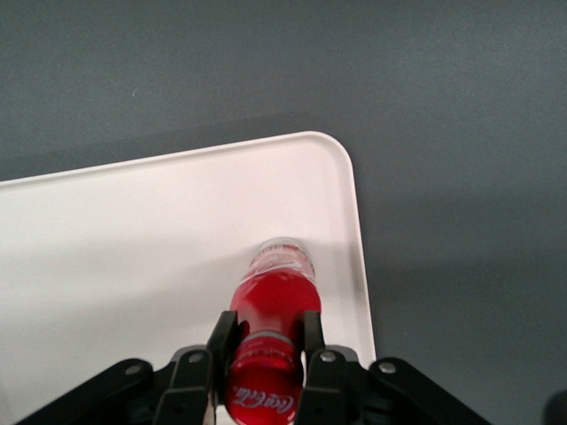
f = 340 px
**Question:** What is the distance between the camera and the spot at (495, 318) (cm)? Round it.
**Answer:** Somewhere near 31 cm.

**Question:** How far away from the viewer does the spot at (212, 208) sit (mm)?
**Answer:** Somewhere near 288 mm.

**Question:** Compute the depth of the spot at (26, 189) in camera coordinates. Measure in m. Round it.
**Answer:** I'd estimate 0.28 m.

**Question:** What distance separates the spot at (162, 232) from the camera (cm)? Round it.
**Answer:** Roughly 29 cm from the viewpoint.

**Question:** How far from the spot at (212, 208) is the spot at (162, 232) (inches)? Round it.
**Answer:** My estimate is 2 in.

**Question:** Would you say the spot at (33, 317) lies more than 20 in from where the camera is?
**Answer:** No.

